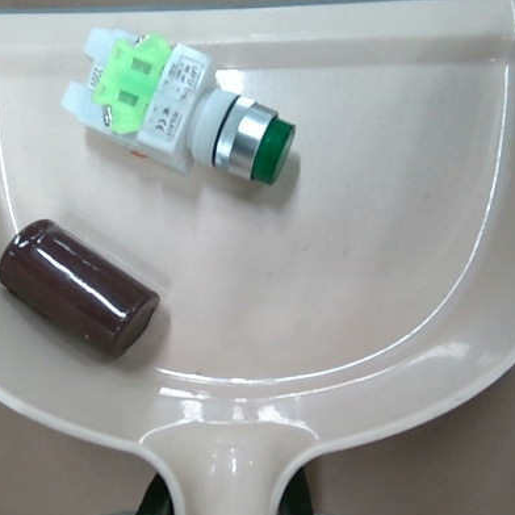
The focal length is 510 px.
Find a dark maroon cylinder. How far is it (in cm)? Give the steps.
Location: (50, 268)
Endpoints: (11, 243), (141, 333)
Span in pixels = sqrt((141 - 11)^2 + (333 - 243)^2) = 158 px
Physical span: about 5.7 cm
Depth = focal length * physical span / span in pixels = 510 * 5.7 / 158 = 18.4 cm
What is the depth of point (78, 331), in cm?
18.5
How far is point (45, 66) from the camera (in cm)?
20.2
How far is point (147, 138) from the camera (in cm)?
18.8
